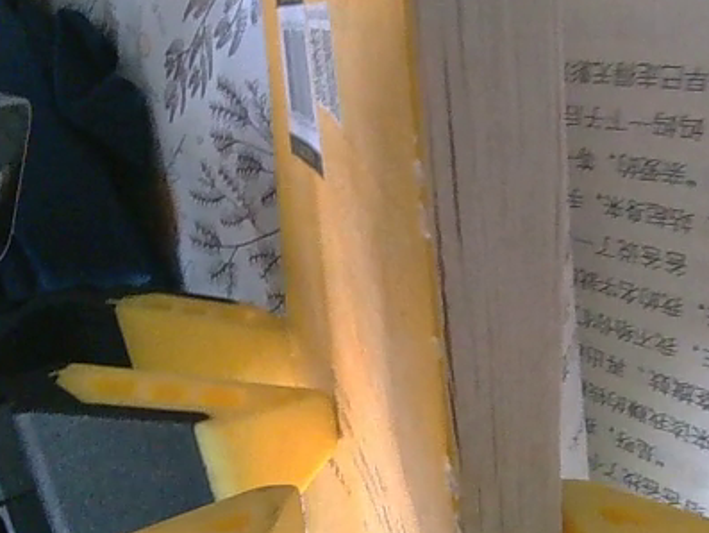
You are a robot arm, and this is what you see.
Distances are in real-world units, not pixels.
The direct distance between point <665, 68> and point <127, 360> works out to 16.6 centimeters.
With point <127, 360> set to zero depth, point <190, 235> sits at 6.4 centimeters.
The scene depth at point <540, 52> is 6.0 centimeters.
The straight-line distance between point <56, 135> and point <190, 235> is 5.9 centimeters.
